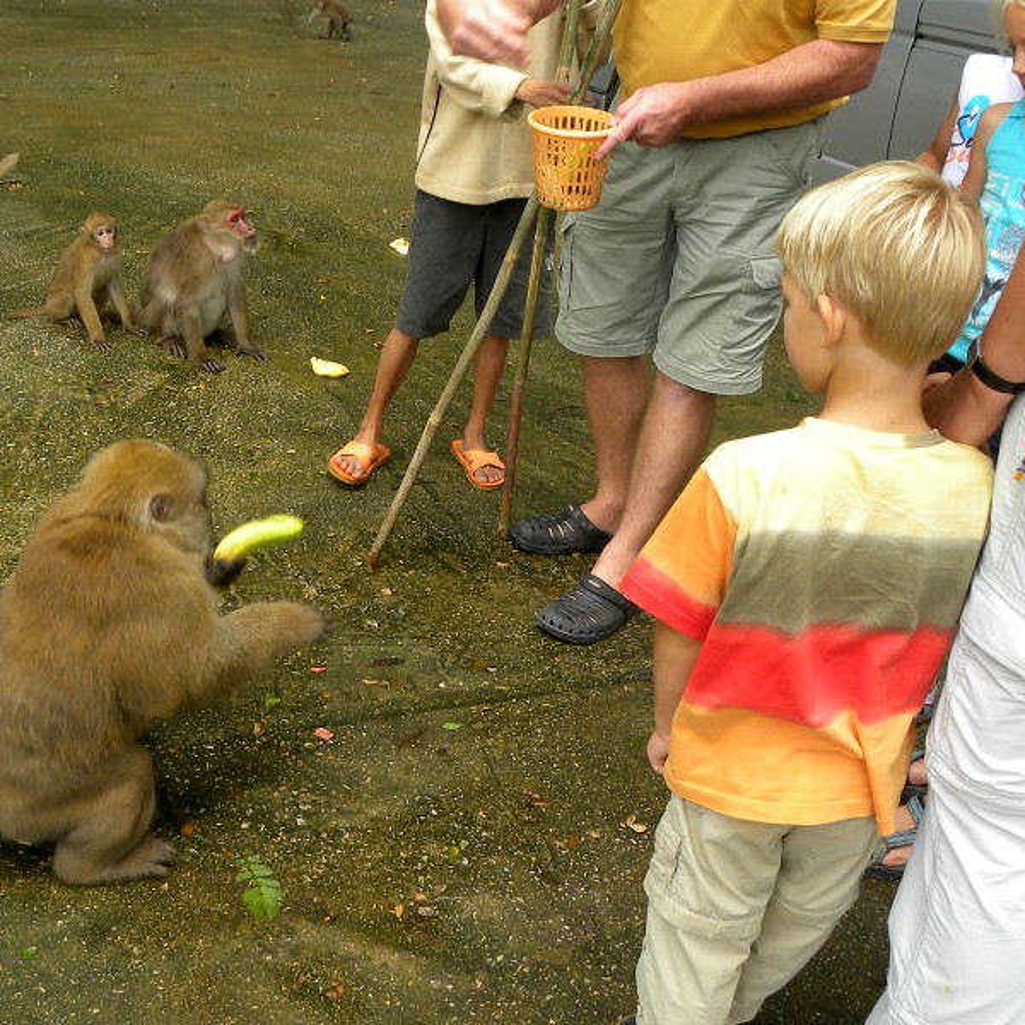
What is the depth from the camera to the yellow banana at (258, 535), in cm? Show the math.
Edge pixels: (213, 556), (302, 519)
True size parallel to the image plane ≈ 28.5 cm
Size in pixels = √((302 - 213)² + (556 - 519)²) = 96 px
Focal length ≈ 1290 px
Distance from the camera = focal length × true size / size in pixels = 1290 × 28.5 / 96 = 383.0 cm
